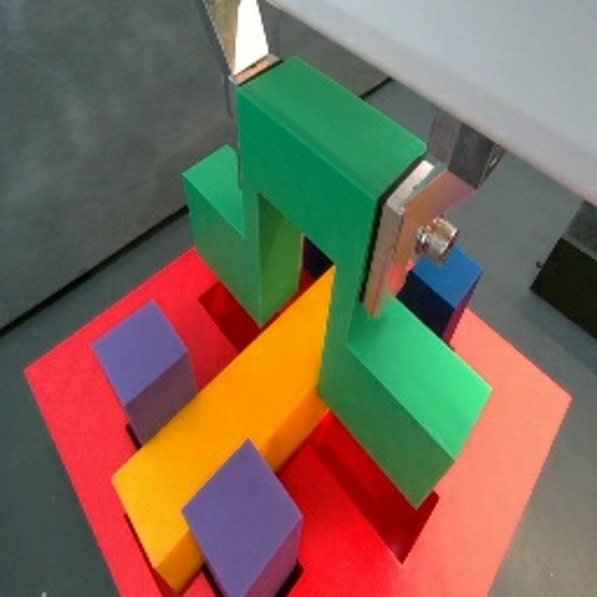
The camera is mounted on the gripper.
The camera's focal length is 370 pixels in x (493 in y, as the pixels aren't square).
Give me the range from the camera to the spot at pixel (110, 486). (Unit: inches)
7.0 in, roughly.

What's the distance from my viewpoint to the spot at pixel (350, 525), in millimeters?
The camera is 175 mm from the spot at pixel (350, 525).

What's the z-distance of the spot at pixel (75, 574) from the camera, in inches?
Depth: 8.1 in.

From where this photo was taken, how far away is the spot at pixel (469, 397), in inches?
About 5.5 in.

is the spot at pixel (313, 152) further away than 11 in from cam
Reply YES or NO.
NO.

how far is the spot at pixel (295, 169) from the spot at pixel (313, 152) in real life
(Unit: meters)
About 0.012 m, straight-line.

